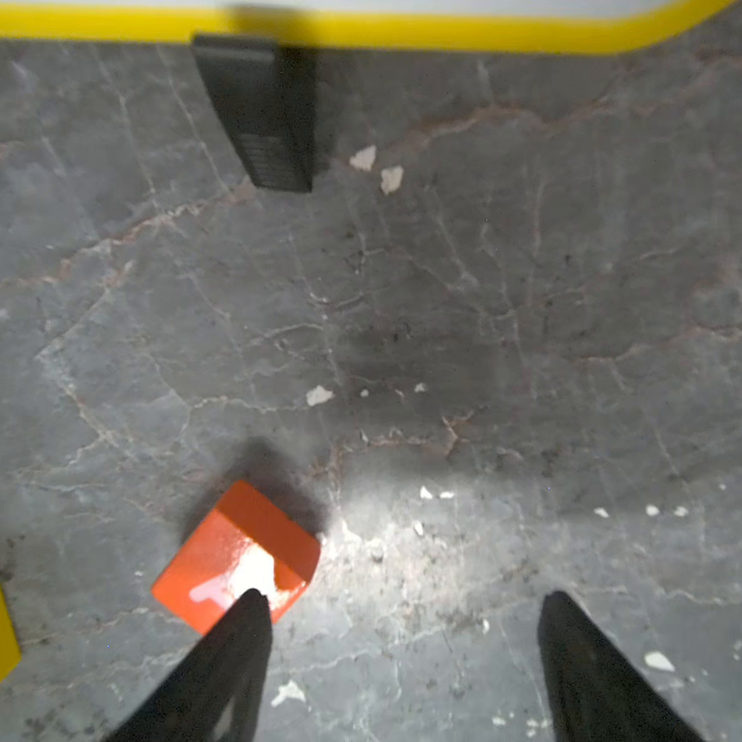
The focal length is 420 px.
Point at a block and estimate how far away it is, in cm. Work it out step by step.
Location: (236, 558)
Opposite edges: (192, 533), (287, 610)
Size in pixels = √((287 − 192)² + (610 − 533)²) = 122 px
Actual size ≈ 3.0 cm
Distance = focal length × actual size ÷ size in pixels = 420 × 3.0 ÷ 122 = 10.3 cm
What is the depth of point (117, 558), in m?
0.12
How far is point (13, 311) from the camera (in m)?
0.10
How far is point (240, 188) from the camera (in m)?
0.10
